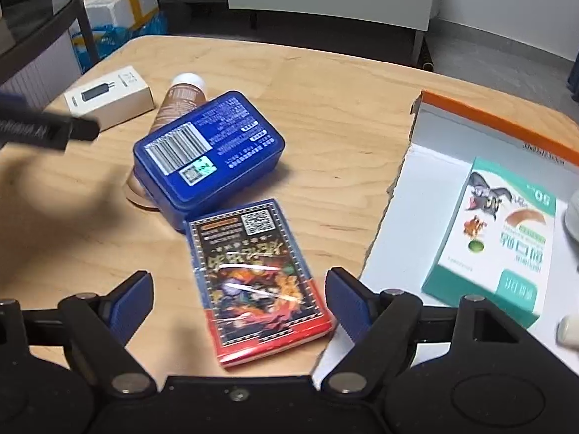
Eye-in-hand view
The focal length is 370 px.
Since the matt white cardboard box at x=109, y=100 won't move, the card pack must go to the left in the image to meet it.
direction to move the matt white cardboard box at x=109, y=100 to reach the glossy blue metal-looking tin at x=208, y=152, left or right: right
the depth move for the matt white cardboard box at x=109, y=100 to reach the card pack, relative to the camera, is closer
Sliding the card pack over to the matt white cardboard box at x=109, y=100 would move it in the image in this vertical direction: up.
